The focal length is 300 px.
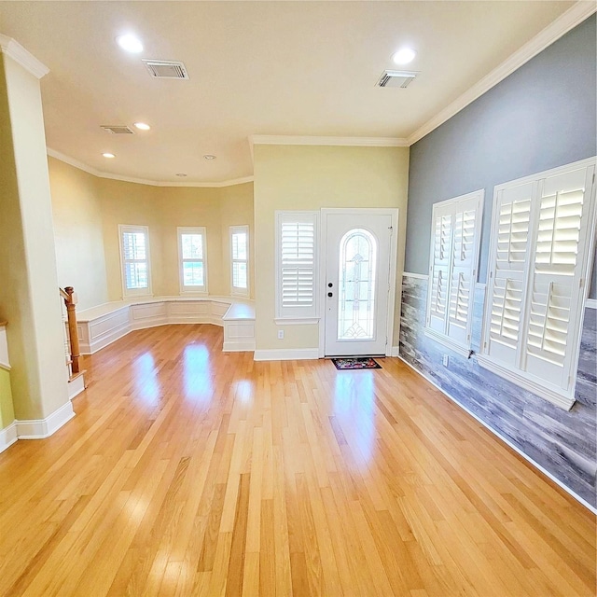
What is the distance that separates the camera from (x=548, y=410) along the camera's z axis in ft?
6.64

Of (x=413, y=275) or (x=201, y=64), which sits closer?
(x=201, y=64)

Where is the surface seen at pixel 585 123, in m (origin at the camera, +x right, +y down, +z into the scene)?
(1.72, -1.05, 1.81)

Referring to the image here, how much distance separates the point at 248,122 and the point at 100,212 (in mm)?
3850

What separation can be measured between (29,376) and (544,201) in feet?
13.1

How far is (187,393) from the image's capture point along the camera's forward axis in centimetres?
324

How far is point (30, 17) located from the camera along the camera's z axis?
6.11 feet

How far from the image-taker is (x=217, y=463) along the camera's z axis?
2.14 meters

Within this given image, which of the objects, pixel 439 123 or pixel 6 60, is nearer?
pixel 6 60

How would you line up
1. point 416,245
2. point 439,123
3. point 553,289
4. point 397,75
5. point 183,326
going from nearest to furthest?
point 553,289
point 397,75
point 439,123
point 416,245
point 183,326

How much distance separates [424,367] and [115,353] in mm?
4381

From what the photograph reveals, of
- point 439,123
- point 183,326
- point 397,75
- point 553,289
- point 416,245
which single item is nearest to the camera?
point 553,289

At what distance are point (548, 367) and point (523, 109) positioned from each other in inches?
73.5

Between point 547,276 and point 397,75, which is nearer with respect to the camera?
point 547,276

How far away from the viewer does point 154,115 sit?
10.4ft

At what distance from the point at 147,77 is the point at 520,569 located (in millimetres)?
3982

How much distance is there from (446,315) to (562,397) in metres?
1.31

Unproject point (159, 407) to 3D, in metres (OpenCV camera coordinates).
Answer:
(-1.35, 1.06, 2.95)

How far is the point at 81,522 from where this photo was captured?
1.65 m

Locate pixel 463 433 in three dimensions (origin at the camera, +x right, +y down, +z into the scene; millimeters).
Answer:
(1364, 1116, 2504)

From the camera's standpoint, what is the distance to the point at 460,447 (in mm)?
2320

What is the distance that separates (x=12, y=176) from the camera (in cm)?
216

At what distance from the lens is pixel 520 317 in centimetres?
224
